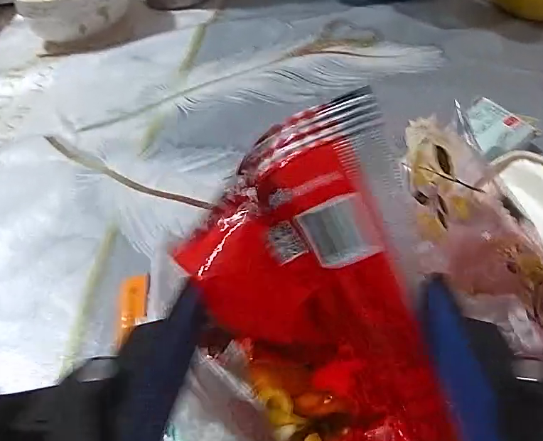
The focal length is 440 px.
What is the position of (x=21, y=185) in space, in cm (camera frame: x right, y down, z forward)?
(-14.8, -1.7, 22.8)

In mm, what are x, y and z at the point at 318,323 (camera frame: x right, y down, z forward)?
(11, 26, 107)

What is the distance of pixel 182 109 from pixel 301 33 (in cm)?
13.7

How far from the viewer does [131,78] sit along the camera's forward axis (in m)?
0.29

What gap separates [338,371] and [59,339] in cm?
12.9

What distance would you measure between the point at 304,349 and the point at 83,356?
11.0cm

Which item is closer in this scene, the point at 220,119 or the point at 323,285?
the point at 323,285

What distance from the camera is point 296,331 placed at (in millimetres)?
108

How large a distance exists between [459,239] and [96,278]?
0.16 m

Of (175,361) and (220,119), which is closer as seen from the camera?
(175,361)

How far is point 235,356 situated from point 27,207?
0.563ft

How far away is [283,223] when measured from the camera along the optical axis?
101 millimetres

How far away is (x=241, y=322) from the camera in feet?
0.35

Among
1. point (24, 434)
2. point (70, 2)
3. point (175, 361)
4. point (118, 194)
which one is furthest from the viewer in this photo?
point (70, 2)

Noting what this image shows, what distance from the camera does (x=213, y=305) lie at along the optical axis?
0.11 m

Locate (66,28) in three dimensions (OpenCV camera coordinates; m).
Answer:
(-0.170, -0.149, 0.300)

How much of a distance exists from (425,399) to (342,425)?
0.02 meters

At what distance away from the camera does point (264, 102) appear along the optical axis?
280 mm

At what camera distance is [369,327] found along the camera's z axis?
0.10 metres

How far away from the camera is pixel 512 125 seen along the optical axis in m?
0.24

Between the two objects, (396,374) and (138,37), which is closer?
(396,374)

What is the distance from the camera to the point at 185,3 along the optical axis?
1.249ft

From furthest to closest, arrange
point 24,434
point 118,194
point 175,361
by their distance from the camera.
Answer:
1. point 118,194
2. point 175,361
3. point 24,434
